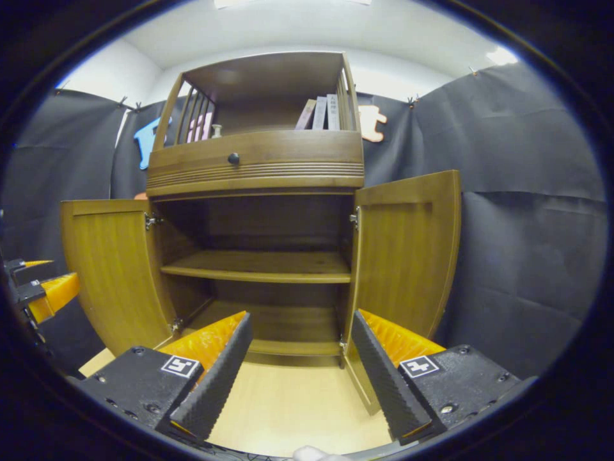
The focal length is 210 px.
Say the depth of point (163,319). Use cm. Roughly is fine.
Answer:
45
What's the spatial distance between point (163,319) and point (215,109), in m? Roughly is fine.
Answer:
1.01
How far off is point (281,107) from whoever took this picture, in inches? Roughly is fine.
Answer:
31
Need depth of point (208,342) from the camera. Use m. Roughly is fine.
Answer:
0.09
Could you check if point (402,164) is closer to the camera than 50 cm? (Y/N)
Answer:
N
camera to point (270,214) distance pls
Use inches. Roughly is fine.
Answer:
31
